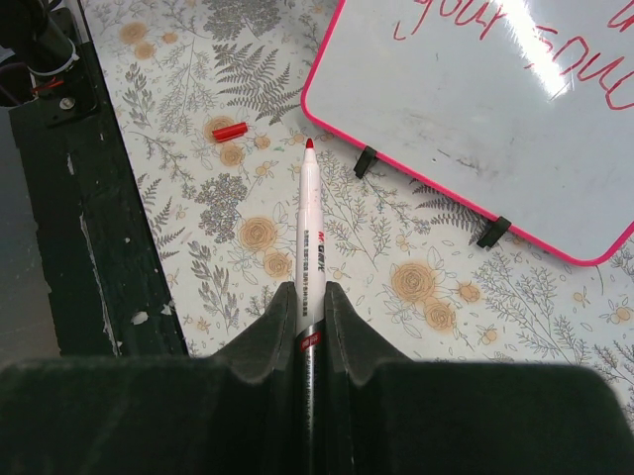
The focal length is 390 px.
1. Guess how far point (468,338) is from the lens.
The camera is 374 mm from point (468,338).
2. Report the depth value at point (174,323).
399 mm from the camera.
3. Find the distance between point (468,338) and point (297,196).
Around 230 mm, point to point.
